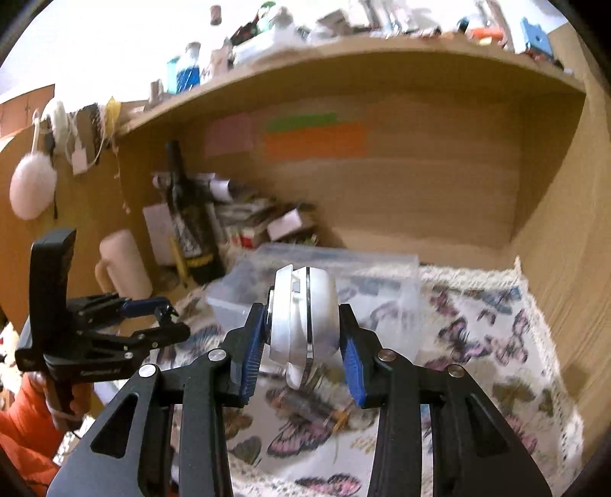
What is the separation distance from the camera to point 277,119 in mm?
422

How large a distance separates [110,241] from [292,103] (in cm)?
44.0

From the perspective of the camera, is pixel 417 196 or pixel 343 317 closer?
pixel 343 317

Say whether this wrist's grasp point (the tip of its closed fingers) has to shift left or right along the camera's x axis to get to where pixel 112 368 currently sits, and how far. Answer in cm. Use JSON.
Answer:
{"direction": "left", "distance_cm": 13.1}

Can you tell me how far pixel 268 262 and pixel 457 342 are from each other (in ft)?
1.144

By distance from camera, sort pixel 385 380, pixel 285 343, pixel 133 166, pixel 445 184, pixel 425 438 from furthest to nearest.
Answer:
pixel 133 166 → pixel 445 184 → pixel 425 438 → pixel 285 343 → pixel 385 380

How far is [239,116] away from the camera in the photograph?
0.446 m

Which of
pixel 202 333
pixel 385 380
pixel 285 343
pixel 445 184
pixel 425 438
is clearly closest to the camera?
pixel 385 380

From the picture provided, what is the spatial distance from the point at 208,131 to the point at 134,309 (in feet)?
1.528

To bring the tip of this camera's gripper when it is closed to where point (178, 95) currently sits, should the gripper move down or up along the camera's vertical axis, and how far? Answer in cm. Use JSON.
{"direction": "up", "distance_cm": 25.9}

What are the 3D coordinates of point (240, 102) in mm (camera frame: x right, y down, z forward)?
(-106, -268, 347)

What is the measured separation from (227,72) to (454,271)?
453mm

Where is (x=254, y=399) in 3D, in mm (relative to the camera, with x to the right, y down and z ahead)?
(-50, 162, 224)

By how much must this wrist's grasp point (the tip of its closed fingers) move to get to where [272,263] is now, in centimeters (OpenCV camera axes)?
(-5.3, -1.9, 31.6)

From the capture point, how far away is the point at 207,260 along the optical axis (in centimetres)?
43.3

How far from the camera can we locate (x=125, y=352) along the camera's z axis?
0.404ft

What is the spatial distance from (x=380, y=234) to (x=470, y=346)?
0.928 ft

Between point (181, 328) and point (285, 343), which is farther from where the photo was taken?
point (181, 328)

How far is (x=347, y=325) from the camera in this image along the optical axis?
0.098 m

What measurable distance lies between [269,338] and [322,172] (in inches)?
15.82

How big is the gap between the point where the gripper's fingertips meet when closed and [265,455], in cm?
16.1

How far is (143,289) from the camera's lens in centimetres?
41.2

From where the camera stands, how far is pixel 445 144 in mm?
322

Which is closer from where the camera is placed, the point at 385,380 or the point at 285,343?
the point at 385,380

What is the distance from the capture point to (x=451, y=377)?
61 mm

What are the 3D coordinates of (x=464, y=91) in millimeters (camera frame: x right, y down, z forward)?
(273, -270, 247)

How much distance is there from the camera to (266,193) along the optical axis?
0.516m
